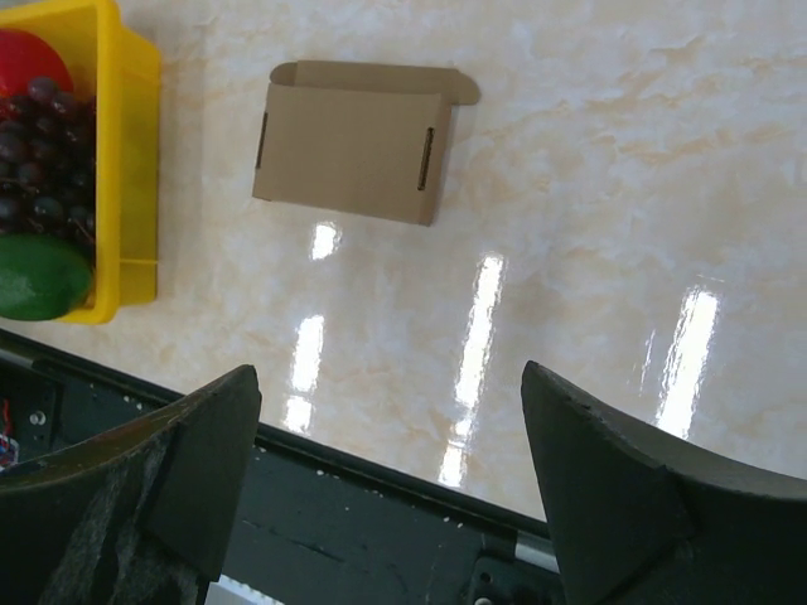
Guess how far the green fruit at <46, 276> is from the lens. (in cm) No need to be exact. 33 centimeters
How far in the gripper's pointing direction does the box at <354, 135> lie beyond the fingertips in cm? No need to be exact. 22 centimeters
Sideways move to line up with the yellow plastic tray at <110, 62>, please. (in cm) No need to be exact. left by 21 centimeters
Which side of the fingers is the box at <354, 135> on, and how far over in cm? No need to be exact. left by 3 centimeters
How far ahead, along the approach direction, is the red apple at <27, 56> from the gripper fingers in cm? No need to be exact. 31 centimeters
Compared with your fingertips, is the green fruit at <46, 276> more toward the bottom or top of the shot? top
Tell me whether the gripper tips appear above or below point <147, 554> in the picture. above
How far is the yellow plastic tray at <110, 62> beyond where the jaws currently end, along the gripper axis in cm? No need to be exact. 29 centimeters
